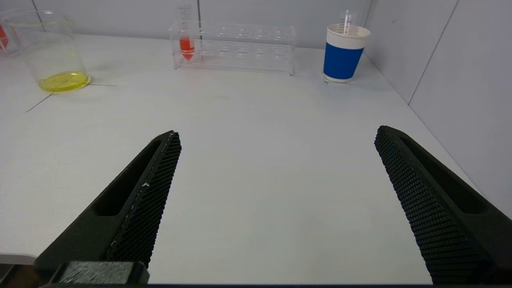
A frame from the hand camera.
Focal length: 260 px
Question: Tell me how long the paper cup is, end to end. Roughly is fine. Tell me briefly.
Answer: Maybe 9 cm.

